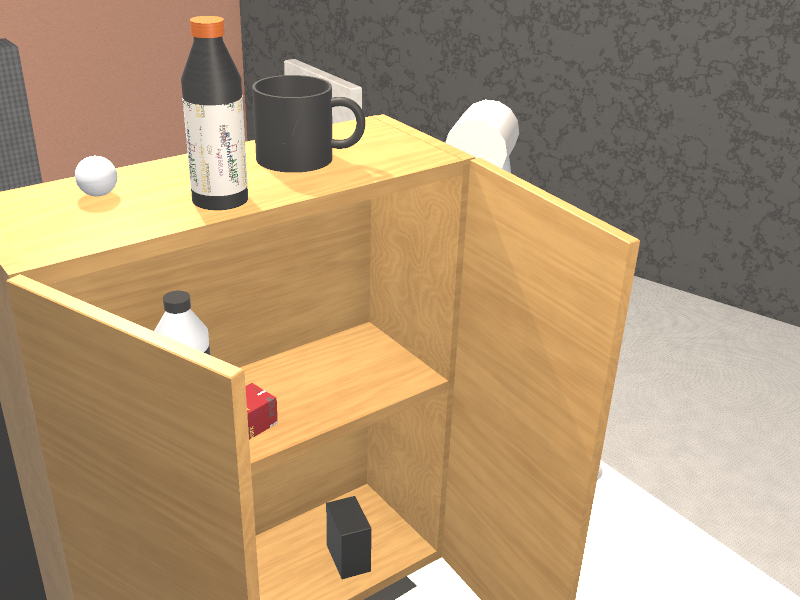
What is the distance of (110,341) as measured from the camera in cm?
69.3

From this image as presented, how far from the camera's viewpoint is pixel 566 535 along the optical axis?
1.040m

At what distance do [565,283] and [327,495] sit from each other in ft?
2.049

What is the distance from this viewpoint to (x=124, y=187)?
36.00 inches

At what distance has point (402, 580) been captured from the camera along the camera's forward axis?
4.203 feet

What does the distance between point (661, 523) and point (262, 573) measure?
2.023 feet

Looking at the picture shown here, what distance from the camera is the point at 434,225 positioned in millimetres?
1089

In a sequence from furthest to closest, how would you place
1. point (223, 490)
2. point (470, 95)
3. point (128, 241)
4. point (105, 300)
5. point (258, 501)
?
point (470, 95)
point (258, 501)
point (105, 300)
point (128, 241)
point (223, 490)

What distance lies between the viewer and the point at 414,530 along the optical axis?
4.411 ft

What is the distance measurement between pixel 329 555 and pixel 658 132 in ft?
9.090

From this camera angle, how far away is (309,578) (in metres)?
1.257

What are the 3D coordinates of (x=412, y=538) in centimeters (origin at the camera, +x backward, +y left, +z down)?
(-133.0, -1.9, 35.3)

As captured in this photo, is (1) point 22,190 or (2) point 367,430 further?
(2) point 367,430

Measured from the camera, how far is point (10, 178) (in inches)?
128.77

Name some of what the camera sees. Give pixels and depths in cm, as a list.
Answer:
- ball [96,176]: 86.8 cm
- box [348,537]: 122.1 cm

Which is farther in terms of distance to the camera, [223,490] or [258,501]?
[258,501]

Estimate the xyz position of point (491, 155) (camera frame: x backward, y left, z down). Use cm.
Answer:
(-129.9, -13.2, -20.9)

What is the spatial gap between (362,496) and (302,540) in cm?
12.9
